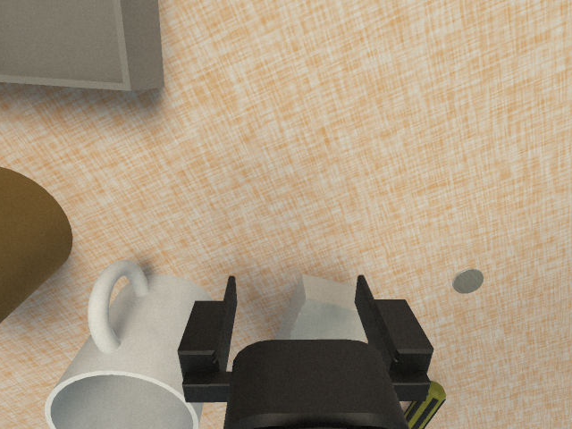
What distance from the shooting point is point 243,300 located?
0.243 metres

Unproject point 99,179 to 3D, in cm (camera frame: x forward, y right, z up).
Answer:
(19.5, -12.2, 2.3)

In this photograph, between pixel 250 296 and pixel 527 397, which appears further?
pixel 527 397

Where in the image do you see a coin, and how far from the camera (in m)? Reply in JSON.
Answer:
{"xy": [467, 281], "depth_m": 0.244}

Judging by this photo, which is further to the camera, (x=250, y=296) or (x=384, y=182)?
(x=250, y=296)

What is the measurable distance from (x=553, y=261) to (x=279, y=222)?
21.4 centimetres

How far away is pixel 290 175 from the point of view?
202 mm

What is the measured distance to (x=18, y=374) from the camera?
264 millimetres

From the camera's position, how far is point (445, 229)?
0.226m

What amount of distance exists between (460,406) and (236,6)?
0.392 m

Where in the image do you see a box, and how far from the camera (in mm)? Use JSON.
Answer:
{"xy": [322, 312], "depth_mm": 214}

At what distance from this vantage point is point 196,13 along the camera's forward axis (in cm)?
16.2

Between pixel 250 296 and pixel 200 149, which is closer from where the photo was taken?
pixel 200 149

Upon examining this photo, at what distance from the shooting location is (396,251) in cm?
23.2

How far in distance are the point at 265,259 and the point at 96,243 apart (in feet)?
0.400

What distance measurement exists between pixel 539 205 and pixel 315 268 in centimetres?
16.4

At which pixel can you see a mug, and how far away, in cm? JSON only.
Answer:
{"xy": [132, 353], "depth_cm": 16.4}

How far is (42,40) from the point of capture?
159 mm

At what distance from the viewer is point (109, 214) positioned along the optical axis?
20.6cm

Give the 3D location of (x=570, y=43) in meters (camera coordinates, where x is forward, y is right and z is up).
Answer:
(0.180, 0.161, 0.097)
